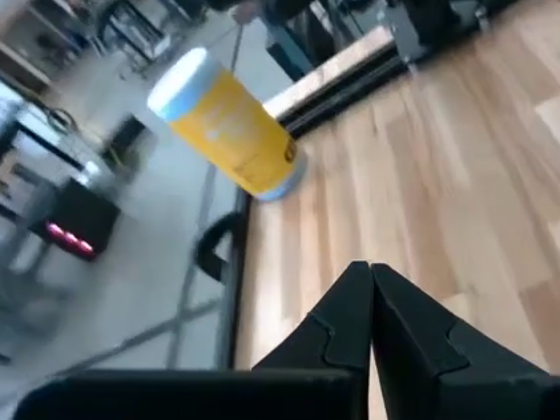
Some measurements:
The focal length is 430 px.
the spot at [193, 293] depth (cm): 237.3
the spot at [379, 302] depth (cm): 8.5
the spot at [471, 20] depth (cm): 55.2
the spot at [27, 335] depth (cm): 359.0
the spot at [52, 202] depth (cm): 341.3
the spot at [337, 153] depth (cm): 62.0
